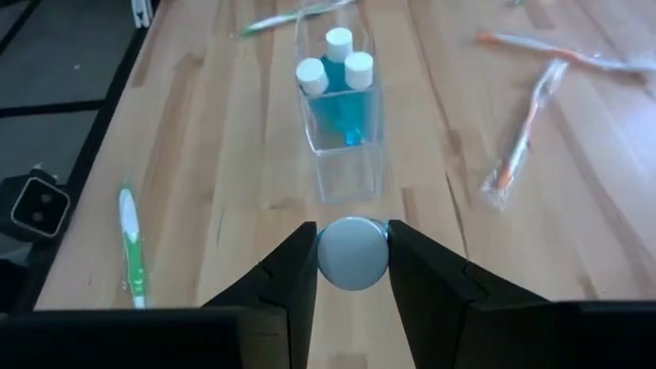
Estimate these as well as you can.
Can you estimate how wide the round white cap near (338, 36) actually is (mm)? 21 mm
how long the round white cap near (338, 36) is (mm)? 30 mm
Checking: how far is the round white cap near (338, 36) from my camera right now (mm)? 280 mm
